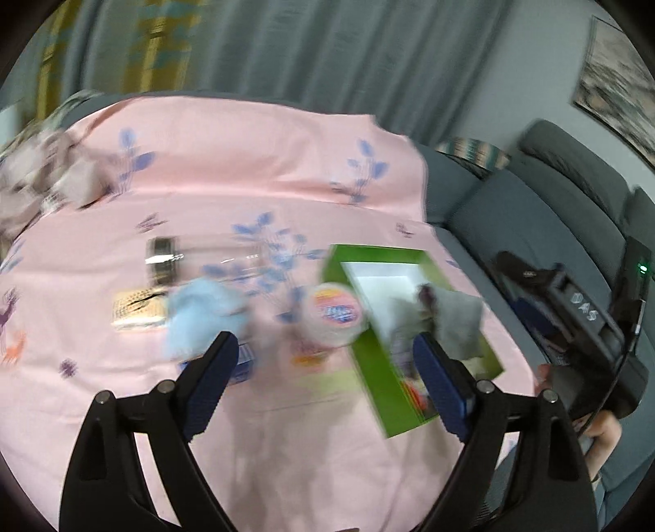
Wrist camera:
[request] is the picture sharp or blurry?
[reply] rather blurry
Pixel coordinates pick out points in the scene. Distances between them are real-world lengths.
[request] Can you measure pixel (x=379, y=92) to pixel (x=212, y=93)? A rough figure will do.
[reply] 78 cm
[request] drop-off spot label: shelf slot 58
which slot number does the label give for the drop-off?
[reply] slot 58
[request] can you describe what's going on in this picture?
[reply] a black two-jawed gripper is held over a pink cloth with blue floral prints, where a green-rimmed open box, a clear bottle or jar, a light blue crumpled item and a few other small things are laid out. behind it are a grey-blue sofa and grey curtains. another black device and part of someone's hand show on the right.
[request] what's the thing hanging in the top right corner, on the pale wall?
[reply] a framed picture
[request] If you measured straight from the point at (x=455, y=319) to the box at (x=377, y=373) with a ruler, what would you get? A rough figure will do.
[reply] 12 cm
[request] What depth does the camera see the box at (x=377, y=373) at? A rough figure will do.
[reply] 27 cm
